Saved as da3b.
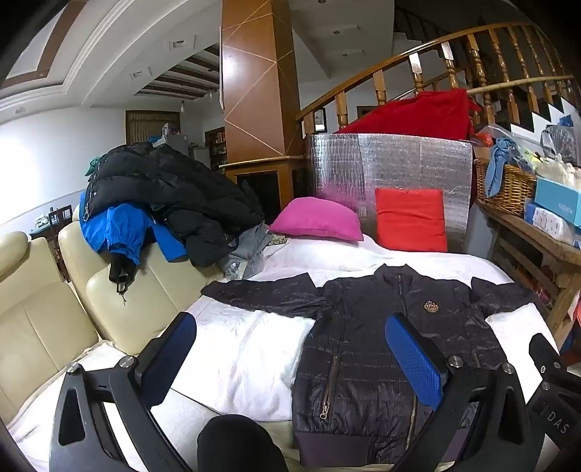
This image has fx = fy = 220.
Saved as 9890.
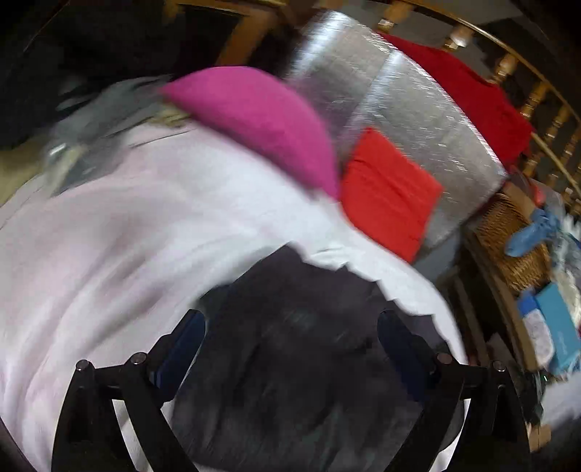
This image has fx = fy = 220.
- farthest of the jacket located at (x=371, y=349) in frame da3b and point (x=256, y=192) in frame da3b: Point (x=256, y=192) in frame da3b.
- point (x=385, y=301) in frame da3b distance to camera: 590 millimetres.
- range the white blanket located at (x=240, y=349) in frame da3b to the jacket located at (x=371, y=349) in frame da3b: 310 millimetres.
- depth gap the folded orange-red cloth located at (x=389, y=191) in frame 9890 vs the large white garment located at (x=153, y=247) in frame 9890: 441 millimetres.
